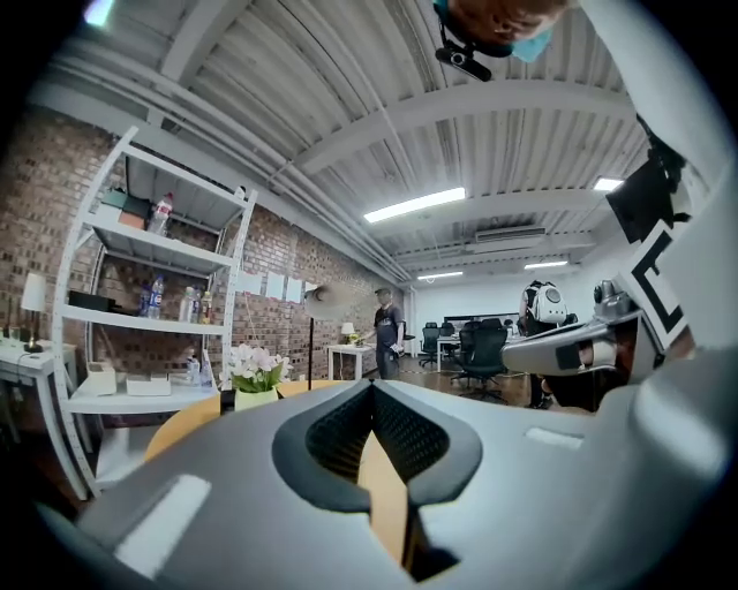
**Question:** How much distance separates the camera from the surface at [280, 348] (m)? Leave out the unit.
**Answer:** 1.784

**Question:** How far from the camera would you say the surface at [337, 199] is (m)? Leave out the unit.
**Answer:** 2.442

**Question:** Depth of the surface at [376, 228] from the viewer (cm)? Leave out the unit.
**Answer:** 296.6

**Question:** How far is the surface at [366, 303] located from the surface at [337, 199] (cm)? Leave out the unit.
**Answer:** 205.5

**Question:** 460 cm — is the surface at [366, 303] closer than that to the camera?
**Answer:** Yes

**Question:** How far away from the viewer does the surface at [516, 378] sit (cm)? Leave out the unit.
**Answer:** 240.4

